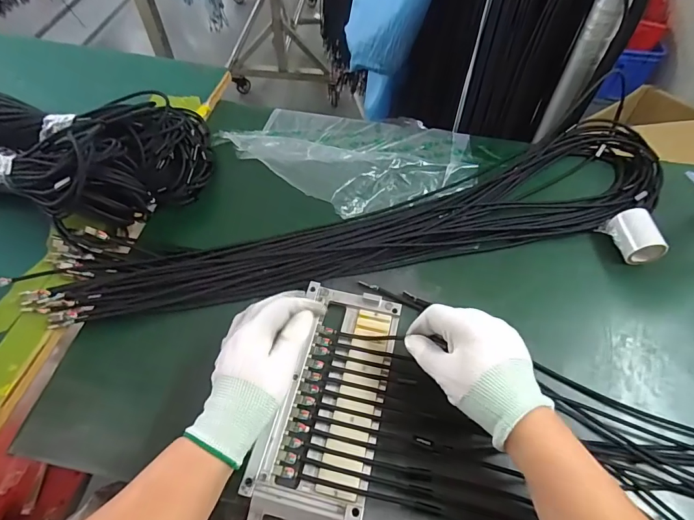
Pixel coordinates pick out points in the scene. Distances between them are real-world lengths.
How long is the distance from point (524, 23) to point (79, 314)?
61.0 centimetres

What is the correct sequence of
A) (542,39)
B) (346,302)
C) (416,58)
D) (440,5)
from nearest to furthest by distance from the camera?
(346,302) < (542,39) < (440,5) < (416,58)

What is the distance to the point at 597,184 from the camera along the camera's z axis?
0.532 metres

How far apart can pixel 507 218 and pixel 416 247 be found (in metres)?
0.127

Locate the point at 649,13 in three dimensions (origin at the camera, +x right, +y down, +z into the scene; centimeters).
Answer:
(131.2, -106.9, 179.7)

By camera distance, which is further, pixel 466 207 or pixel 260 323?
pixel 466 207

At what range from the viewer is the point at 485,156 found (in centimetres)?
56.9

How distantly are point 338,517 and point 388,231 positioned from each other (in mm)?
287

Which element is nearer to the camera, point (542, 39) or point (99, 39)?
point (542, 39)

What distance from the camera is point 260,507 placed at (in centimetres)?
32.5

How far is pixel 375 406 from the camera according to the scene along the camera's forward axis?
376 mm

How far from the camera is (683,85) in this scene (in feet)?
5.117

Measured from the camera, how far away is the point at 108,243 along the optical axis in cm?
44.3

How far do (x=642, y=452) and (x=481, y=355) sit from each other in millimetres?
183

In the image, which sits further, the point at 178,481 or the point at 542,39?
the point at 542,39

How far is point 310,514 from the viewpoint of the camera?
0.322 m

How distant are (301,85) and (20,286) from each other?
167.0 centimetres

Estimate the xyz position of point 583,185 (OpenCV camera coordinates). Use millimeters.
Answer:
(304, -96, 533)

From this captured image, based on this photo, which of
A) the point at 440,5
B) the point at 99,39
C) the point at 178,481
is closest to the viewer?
the point at 178,481

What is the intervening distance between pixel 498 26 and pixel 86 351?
64.8 cm

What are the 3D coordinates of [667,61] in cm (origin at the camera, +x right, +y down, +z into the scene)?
(135.3, -84.0, 175.3)

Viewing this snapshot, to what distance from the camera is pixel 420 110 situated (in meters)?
0.834

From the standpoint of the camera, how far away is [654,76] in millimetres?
1823
